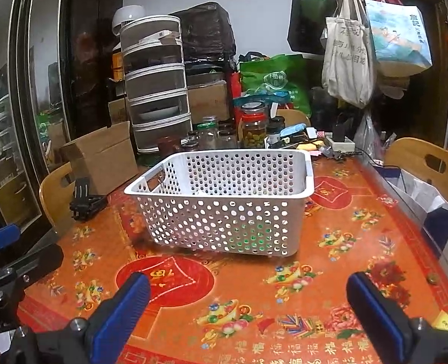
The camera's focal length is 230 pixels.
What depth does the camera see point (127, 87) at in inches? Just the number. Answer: 30.9
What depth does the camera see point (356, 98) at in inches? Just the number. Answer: 32.0
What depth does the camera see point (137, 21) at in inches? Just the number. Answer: 25.5
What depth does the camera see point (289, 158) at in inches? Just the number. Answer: 18.2
